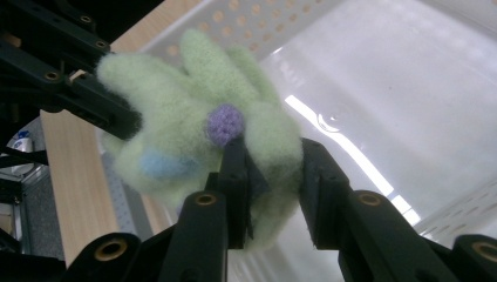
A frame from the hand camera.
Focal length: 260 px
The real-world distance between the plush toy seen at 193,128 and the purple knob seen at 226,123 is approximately 1 cm.
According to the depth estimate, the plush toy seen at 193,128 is 9 cm from the camera.
